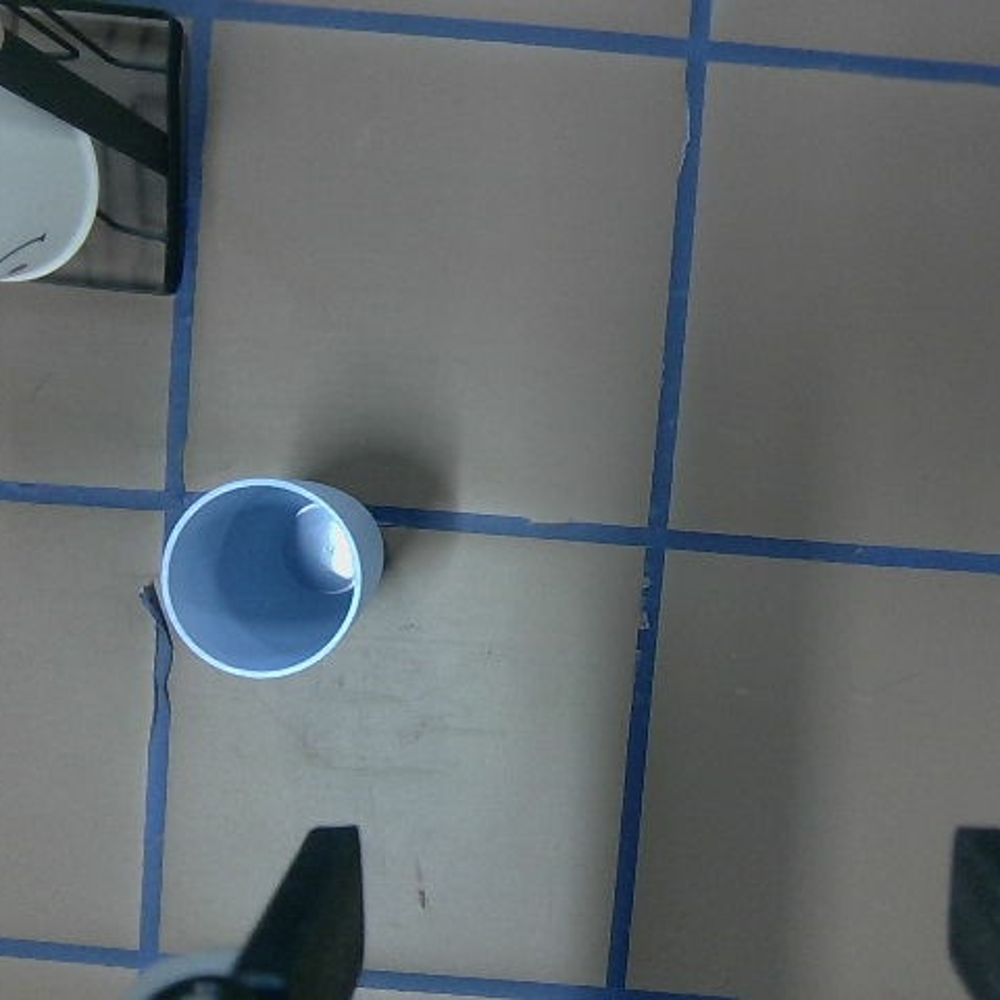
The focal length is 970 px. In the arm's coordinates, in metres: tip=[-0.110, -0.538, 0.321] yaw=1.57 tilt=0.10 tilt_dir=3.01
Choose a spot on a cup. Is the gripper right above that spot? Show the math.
Cup: pixel (269, 580)
Going straight down, the gripper lands at: (597, 607)
Offset right in the image ≈ -0.159 m
Offset up in the image ≈ 0.019 m
Image right, in the arm's axes = (cos(yaw), sin(yaw)) = (cos(1.57), sin(1.57)) = (0.001, 1.000)
Image up, in the arm's axes = (-sin(yaw), cos(yaw)) = (-1.000, 0.001)
Move = offset right × image right + offset up × image up = -0.159 × (0.001, 1.000) + 0.019 × (-1.000, 0.001) = (-0.019, -0.159) m
Goal = tip + move = (-0.110, -0.538) + (-0.019, -0.159) = (-0.129, -0.697) m
Distance to move = √((-0.019)² + (-0.159)²) = 0.160 m
Lined up (within 0.02 m)? 0.160 ≥ 0.02, so no
